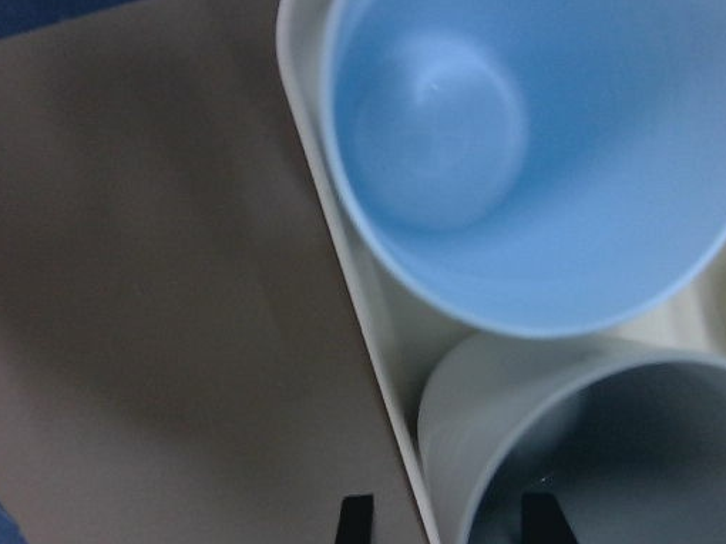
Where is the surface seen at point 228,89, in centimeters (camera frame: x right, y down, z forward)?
(-3.5, -4.7, 17.6)

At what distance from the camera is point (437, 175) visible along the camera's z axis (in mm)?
183

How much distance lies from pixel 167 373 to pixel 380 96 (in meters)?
0.095

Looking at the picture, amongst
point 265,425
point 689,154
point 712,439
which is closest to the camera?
point 689,154

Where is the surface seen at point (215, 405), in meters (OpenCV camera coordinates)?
(-0.041, 0.038, 0.187)

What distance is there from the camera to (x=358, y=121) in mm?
178

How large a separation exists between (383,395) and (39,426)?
0.307 ft

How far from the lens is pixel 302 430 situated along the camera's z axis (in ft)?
0.630

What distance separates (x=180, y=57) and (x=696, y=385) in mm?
150

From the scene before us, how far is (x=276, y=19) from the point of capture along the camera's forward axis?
17.5 cm

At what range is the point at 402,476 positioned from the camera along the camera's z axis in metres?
0.199

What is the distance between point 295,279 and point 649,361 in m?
0.095

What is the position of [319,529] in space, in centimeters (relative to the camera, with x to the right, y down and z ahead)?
(-1.3, 7.8, 19.7)

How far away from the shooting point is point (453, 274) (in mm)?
136

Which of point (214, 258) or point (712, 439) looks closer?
point (712, 439)

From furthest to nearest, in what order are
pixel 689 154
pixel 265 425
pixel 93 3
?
pixel 265 425 → pixel 93 3 → pixel 689 154

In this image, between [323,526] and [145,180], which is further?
[323,526]

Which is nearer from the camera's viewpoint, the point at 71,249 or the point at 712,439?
the point at 712,439

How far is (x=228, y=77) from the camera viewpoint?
17.5 centimetres

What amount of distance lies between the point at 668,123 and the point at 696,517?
0.092 m

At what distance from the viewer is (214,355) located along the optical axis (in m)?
0.185

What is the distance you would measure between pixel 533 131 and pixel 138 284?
11.3 cm

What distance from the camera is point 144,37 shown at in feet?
0.560
